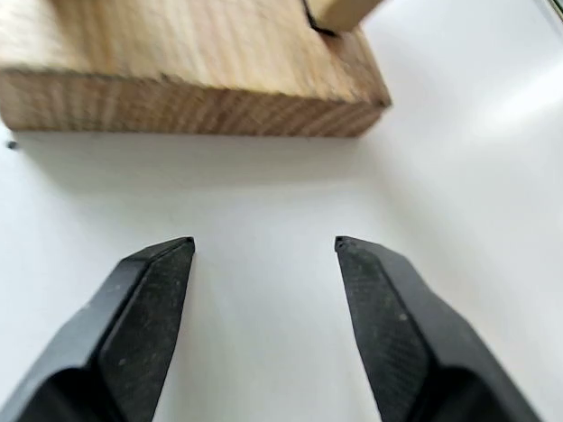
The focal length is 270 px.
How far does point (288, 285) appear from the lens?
0.359ft

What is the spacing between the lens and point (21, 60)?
0.245 ft

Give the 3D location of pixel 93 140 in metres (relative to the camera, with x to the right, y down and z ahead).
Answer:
(-0.069, -0.026, 0.101)

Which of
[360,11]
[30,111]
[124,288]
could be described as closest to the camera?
[124,288]

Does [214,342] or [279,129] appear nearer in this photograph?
[214,342]

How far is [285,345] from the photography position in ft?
0.330

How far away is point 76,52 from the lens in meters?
0.082

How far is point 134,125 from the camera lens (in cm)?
10.6

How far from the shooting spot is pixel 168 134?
114 mm

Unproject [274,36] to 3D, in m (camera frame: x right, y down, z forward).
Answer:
(-0.003, -0.075, 0.123)

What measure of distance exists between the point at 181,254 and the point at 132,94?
0.184 ft

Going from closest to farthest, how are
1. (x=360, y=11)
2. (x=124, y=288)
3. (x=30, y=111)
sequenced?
1. (x=124, y=288)
2. (x=30, y=111)
3. (x=360, y=11)

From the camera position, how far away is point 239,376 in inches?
3.62

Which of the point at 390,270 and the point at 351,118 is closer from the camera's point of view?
the point at 390,270

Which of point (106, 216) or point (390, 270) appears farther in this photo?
point (106, 216)

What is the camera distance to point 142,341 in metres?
0.062

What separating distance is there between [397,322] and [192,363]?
0.223 feet

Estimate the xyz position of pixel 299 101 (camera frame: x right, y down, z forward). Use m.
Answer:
(0.008, -0.047, 0.121)

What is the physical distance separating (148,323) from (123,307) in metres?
0.011

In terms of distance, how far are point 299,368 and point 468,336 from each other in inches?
2.52

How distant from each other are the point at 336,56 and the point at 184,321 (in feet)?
0.443

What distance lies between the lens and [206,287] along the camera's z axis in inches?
3.90

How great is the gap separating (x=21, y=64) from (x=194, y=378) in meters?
0.106
